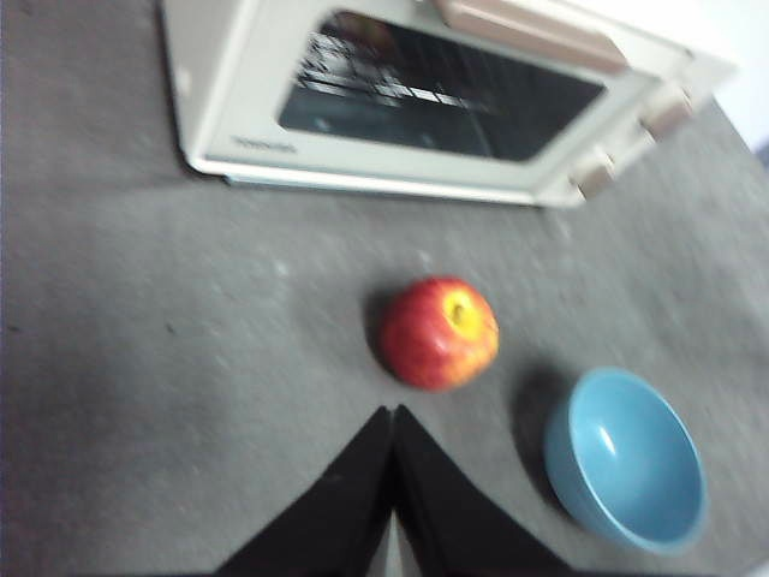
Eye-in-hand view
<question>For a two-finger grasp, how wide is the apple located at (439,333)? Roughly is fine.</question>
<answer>approx. 8 centimetres</answer>
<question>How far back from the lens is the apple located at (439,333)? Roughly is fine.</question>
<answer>approx. 34 centimetres</answer>
